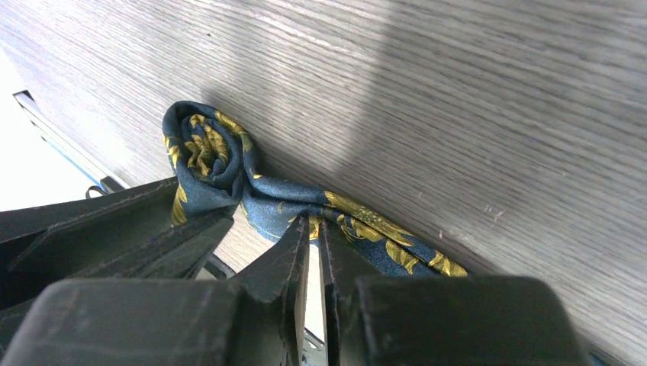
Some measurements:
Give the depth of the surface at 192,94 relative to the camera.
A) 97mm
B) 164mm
B
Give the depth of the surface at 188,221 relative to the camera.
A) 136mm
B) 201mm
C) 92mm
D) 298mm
A
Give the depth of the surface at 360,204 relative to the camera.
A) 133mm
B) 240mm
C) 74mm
A
